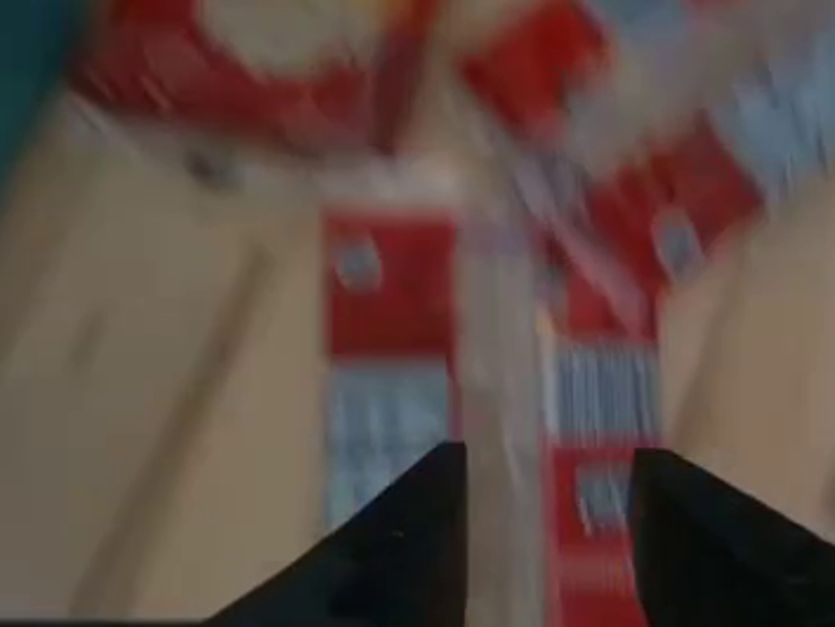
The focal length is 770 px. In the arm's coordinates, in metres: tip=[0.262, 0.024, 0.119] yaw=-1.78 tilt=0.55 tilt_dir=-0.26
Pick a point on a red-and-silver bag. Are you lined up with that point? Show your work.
Red-and-silver bag: pixel (378, 368)
Going straight down, the gripper lands at: (510, 495)
Gap right in the image ≈ -0.041 m
Gap up in the image ≈ 0.038 m
Image right, in the arm's axes = (cos(yaw), sin(yaw)) = (cos(-1.78), sin(-1.78)) = (-0.208, -0.978)
Image up, in the arm's axes = (-sin(yaw), cos(yaw)) = (0.978, -0.208)
Move = gap right × image right + gap up × image up = -0.041 × (-0.208, -0.978) + 0.038 × (0.978, -0.208) = (0.046, 0.032) m
Target = tip + move = (0.262, 0.024) + (0.046, 0.032) = (0.308, 0.056) m
Distance to move = √(0.046² + 0.032²) = 0.056 m
Lined up (within 0.02 m)? 0.056 ≥ 0.02, so no
